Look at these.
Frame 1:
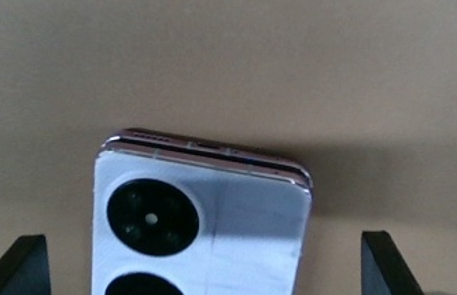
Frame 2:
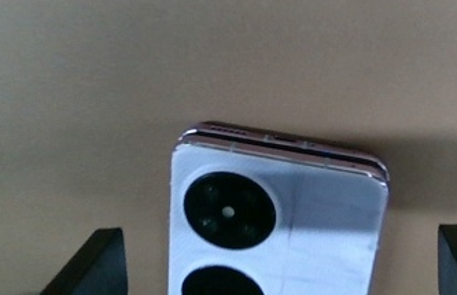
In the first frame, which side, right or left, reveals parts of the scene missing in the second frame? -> right
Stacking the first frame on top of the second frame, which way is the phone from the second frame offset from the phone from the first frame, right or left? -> right
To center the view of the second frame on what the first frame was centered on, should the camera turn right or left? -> right
